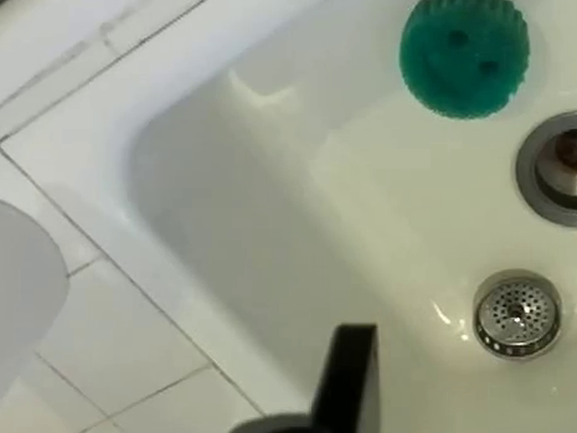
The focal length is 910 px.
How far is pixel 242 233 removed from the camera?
2.341 ft

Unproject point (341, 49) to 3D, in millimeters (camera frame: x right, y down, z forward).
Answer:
(44, -134, 739)

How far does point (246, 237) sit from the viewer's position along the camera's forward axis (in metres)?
0.72

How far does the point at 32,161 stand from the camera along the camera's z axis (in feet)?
2.02

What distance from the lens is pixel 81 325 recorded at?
0.68 m

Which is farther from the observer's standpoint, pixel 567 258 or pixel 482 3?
pixel 567 258

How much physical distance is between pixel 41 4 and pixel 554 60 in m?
0.38

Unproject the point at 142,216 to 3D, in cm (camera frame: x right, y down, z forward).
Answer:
(-9.3, 0.0, 62.6)

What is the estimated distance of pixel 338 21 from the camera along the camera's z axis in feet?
2.38

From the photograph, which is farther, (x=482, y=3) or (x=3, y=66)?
(x=482, y=3)

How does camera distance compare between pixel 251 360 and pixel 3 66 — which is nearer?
pixel 3 66

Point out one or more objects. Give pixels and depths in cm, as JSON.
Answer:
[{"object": "green scrubber", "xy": [467, 51], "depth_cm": 68.0}]

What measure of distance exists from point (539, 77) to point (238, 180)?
255mm

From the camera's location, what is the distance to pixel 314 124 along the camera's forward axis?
0.78 m

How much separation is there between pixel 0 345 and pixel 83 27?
0.21 meters

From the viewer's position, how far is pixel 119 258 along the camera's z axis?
2.110ft

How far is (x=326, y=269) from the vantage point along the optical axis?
2.571ft

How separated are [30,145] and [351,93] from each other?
26.4cm
